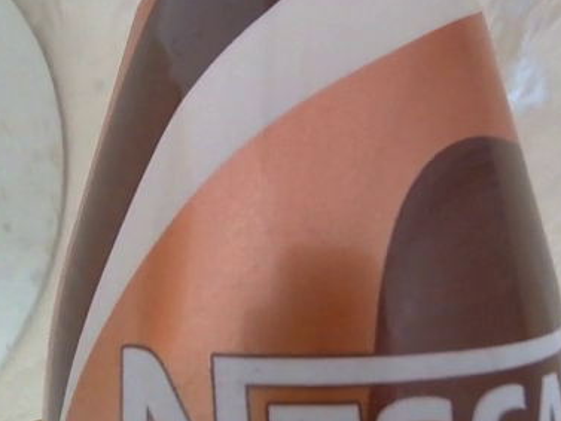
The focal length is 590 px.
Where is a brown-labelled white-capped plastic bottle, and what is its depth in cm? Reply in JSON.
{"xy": [307, 372], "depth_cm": 5.3}
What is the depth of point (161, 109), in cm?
6.2
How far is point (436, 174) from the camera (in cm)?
5.8
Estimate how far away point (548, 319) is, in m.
0.062
